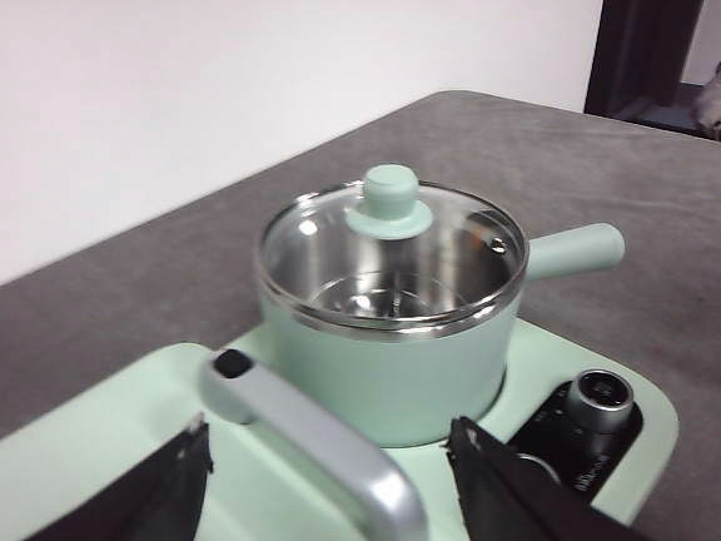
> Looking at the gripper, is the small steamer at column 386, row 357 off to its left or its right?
right
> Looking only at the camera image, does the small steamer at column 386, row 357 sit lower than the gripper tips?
no
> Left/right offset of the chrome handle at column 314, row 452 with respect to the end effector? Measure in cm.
left: 0.7 cm
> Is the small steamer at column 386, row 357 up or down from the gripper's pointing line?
down
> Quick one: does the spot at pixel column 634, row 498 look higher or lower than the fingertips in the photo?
lower
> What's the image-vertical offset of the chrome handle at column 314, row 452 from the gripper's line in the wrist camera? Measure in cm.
down: 7.3 cm
